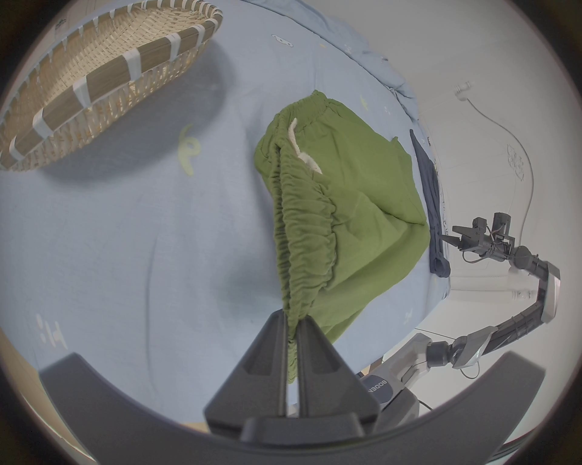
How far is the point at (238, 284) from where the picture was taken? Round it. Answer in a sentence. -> The estimated depth of the point at (238, 284) from the camera is 13 centimeters.
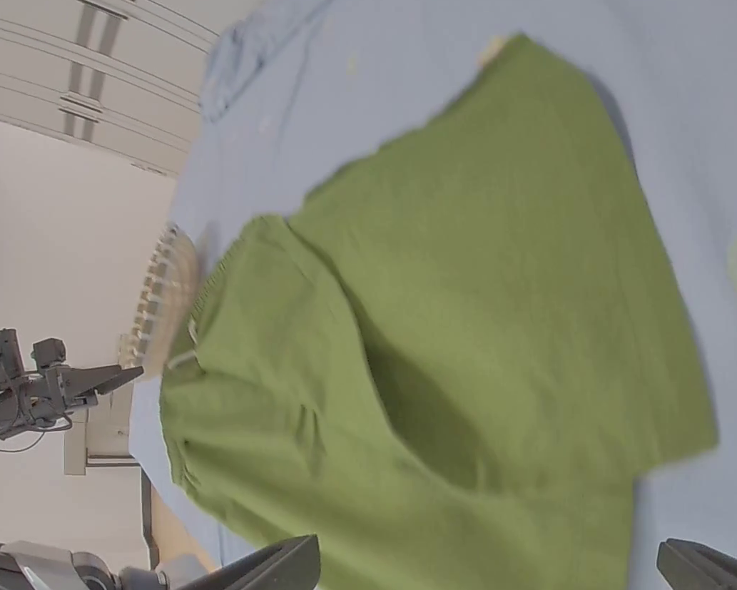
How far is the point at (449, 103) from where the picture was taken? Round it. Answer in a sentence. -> The estimated depth of the point at (449, 103) from the camera is 24 centimeters.
